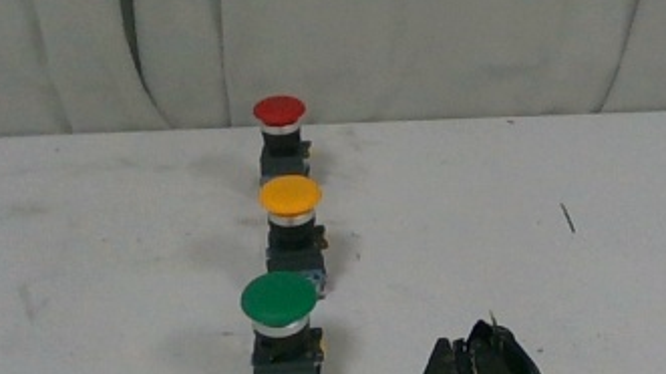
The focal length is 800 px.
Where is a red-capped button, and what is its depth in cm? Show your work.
Position in the image: (278, 109)
Endpoints: (254, 111), (304, 111)
Size in the image = 304 − 254 = 50 px
Actual size ≈ 3.7 cm
Distance = focal length × actual size ÷ size in the image = 800 × 3.7 ÷ 50 = 59.2 cm
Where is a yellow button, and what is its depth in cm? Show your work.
Position in the image: (288, 196)
Endpoints: (260, 196), (320, 196)
Size in the image = 320 − 260 = 60 px
Actual size ≈ 3.6 cm
Distance = focal length × actual size ÷ size in the image = 800 × 3.6 ÷ 60 = 48.0 cm
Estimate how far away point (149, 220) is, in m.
0.595
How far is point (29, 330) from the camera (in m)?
0.497
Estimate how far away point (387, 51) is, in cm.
66.6
